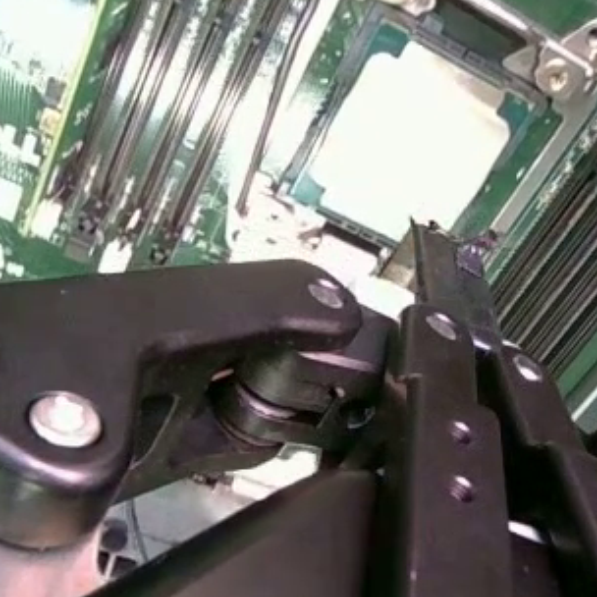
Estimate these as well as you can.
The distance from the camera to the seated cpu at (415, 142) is 0.201 metres.
